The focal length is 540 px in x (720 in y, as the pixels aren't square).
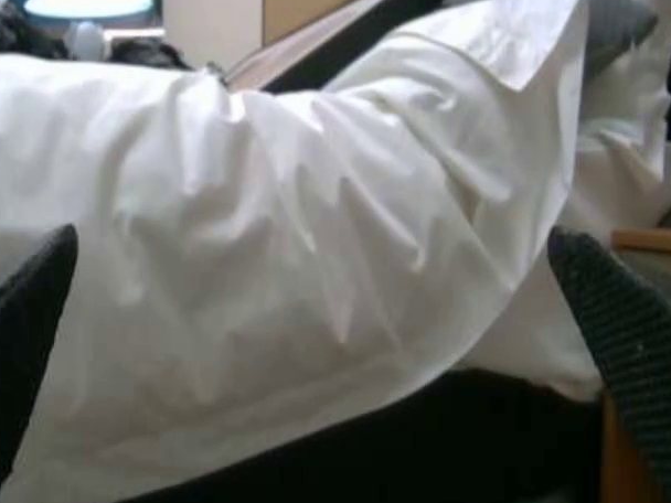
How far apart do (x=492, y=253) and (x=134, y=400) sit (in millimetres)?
348

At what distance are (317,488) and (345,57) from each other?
329mm

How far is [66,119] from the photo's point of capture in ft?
1.24

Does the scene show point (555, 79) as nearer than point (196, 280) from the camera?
No

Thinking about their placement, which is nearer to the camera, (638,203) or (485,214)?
(485,214)

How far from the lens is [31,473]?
364mm

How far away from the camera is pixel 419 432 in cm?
58.5

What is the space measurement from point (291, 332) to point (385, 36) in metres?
0.27

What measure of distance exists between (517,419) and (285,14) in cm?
162.5

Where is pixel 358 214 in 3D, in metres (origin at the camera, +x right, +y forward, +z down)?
(0.019, 0.486, -0.025)

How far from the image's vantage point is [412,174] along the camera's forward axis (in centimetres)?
52.0

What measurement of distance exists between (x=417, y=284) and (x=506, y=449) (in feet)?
0.88

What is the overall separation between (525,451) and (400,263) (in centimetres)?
32.5

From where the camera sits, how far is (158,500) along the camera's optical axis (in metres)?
0.43

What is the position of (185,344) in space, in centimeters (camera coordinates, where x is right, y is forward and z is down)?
(-11.6, 40.8, 5.4)

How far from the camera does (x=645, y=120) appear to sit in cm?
77.8

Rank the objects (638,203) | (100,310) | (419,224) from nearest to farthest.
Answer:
(100,310)
(419,224)
(638,203)

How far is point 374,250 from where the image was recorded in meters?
0.49

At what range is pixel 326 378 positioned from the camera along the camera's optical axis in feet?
1.55

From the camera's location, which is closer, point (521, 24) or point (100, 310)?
point (100, 310)

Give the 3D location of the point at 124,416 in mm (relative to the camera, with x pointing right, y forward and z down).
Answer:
(-159, 390, 93)

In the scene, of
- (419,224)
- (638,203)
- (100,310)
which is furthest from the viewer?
(638,203)

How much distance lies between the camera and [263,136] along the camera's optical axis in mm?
458
